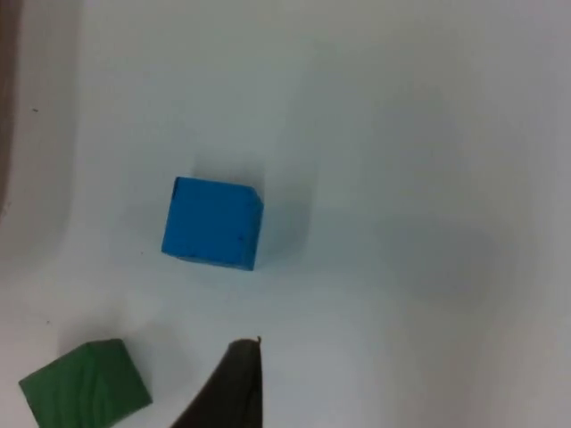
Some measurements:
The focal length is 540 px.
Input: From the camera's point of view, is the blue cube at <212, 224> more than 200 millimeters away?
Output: Yes.
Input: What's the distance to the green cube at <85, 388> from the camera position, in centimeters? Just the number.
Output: 32.2
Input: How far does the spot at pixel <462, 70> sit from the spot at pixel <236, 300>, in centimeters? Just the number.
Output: 22.5
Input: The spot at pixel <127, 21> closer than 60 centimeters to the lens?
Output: Yes.
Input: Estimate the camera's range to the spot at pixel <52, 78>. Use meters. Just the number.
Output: 0.415
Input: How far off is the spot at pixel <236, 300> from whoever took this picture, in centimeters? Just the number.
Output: 37.2
